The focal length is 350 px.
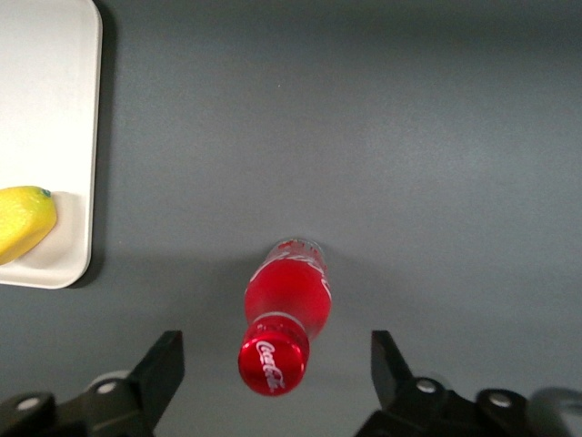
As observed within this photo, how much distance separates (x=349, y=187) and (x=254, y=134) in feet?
0.314

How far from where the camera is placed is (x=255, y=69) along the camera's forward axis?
0.993 feet

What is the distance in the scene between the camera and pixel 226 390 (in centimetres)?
32.7

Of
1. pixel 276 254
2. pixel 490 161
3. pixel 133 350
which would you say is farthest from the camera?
pixel 133 350

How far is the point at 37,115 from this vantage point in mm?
310

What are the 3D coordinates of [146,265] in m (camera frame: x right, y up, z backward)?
(-0.136, -0.042, -0.319)

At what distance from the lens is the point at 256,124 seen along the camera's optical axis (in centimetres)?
30.6

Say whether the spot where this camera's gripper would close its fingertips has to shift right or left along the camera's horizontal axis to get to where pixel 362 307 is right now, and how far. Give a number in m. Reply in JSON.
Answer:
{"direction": "right", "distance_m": 0.071}

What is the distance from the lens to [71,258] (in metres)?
0.318

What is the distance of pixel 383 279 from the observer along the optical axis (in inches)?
12.38

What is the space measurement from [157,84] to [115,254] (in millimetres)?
157

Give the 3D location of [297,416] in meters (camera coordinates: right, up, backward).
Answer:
(0.002, -0.186, -0.327)

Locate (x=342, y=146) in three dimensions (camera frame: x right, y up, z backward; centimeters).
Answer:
(4.1, 6.4, -30.6)

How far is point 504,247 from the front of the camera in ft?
1.016

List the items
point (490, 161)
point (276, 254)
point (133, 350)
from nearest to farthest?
point (276, 254) → point (490, 161) → point (133, 350)

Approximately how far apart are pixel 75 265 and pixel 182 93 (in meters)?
0.185

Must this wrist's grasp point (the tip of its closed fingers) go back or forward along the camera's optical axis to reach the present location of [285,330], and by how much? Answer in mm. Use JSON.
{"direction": "back", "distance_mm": 20}

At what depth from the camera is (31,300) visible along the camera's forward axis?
12.78 inches

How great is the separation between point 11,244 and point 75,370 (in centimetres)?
13.4

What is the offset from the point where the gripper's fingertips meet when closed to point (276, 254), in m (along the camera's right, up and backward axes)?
(-0.004, 0.028, -0.099)

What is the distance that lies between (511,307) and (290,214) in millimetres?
216

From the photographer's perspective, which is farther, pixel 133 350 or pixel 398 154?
pixel 133 350

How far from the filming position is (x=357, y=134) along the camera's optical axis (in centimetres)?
30.5

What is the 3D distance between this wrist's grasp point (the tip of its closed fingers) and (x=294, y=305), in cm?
2.0

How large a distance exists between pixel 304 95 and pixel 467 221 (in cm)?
18.2
